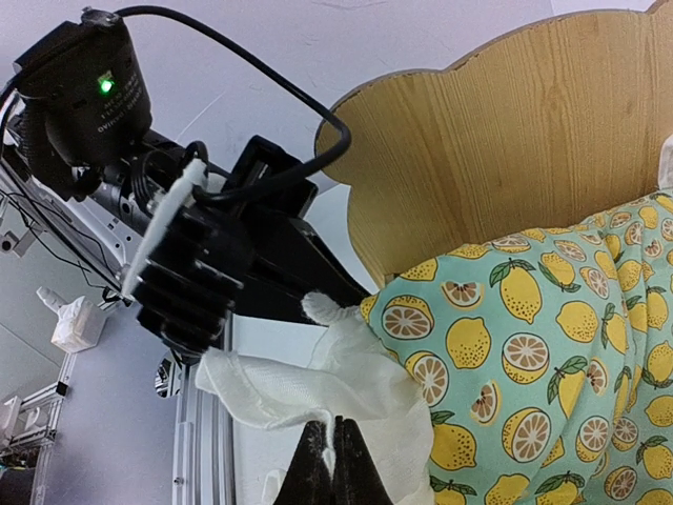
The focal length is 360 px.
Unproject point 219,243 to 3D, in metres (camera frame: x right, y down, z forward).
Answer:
(-0.026, -0.002, 0.084)

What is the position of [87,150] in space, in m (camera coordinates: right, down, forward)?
(-0.116, -0.049, 0.142)

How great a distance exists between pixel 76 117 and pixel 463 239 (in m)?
0.278

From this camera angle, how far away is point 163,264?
0.262 feet

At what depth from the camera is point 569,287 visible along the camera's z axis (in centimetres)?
13.9

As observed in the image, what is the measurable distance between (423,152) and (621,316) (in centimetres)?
15.3

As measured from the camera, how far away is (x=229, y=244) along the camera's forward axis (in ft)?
0.280

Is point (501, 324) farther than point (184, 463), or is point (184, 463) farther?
point (184, 463)

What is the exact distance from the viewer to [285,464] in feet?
1.107

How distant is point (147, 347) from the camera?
1.918 ft

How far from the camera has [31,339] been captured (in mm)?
1262

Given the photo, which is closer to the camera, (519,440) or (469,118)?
(519,440)

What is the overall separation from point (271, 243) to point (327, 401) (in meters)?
0.076

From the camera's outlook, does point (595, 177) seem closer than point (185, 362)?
Yes

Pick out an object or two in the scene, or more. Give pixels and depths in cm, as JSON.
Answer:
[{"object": "tall curved headboard", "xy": [505, 148], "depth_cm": 22.3}]

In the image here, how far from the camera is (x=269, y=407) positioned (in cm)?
10.6

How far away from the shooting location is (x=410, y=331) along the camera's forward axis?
0.131 metres

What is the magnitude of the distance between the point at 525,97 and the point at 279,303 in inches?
7.51
